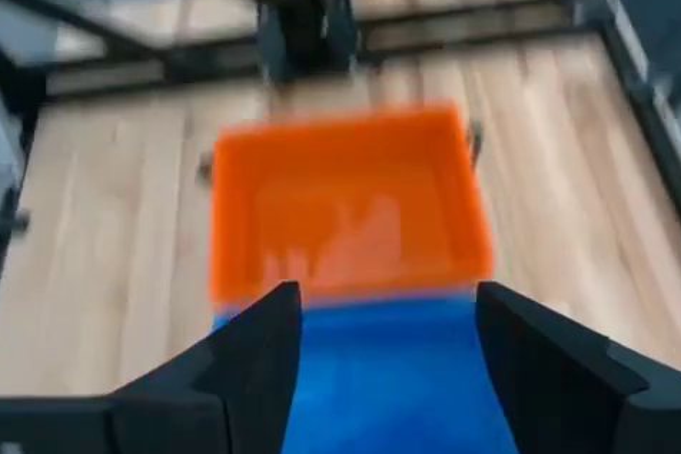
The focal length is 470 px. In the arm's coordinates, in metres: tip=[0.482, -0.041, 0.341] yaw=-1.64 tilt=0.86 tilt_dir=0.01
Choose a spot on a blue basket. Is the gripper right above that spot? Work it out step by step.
Blue basket: pixel (369, 390)
Where the gripper would land: (398, 402)
Error right in the picture ~ -0.018 m
Error up in the picture ~ 0.007 m
Picture right, in the arm's axes = (cos(yaw), sin(yaw)) = (cos(-1.64), sin(-1.64)) = (-0.069, -0.998)
Picture up, in the arm's axes = (-sin(yaw), cos(yaw)) = (0.998, -0.069)
Move = error right * picture right + error up * picture up = -0.018 * (-0.069, -0.998) + 0.007 * (0.998, -0.069) = (0.008, 0.017) m
Goal = tip + move = (0.482, -0.041) + (0.008, 0.017) = (0.490, -0.024) m
Length of the move = sqrt(0.008**2 + 0.017**2) = 0.019 m
Lined up (within 0.02 m)? 0.019 < 0.02, so yes
